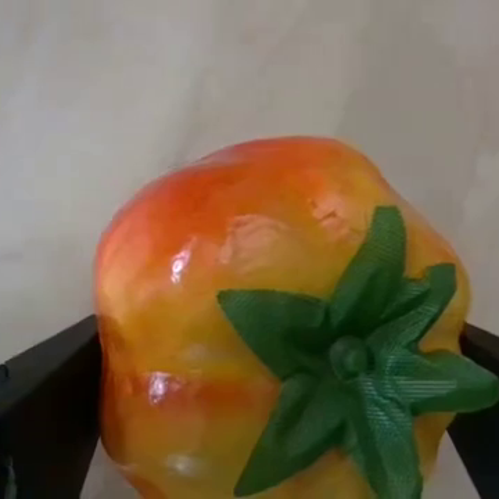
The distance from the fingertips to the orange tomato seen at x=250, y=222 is 4 cm.
